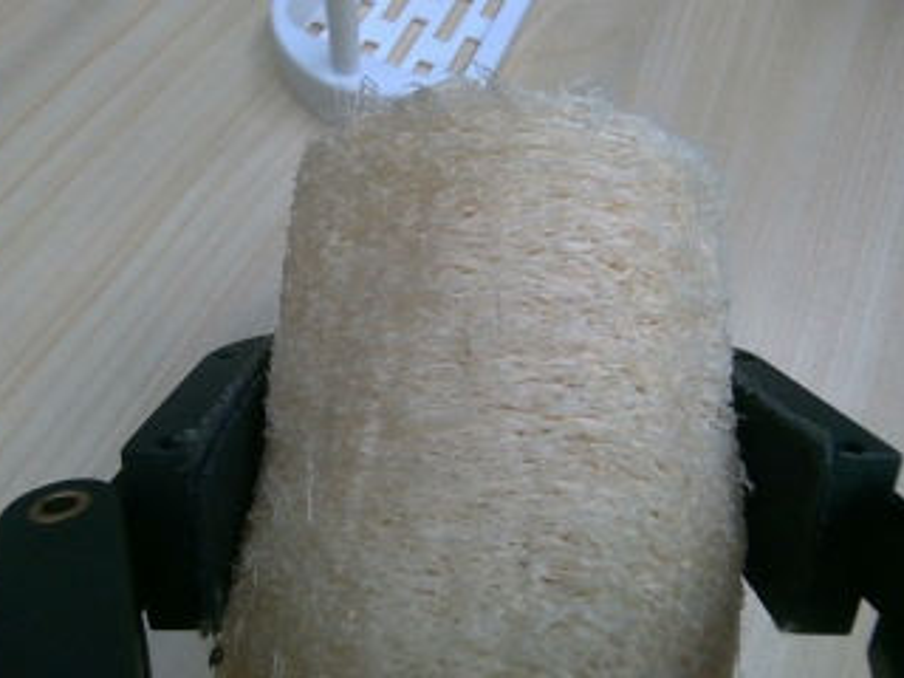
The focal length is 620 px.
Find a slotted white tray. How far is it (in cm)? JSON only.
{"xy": [357, 57], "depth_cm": 16.1}
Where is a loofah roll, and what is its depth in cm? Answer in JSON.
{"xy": [492, 526], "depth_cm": 5.2}
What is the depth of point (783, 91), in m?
0.191
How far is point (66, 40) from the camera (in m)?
0.185
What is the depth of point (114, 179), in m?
0.167
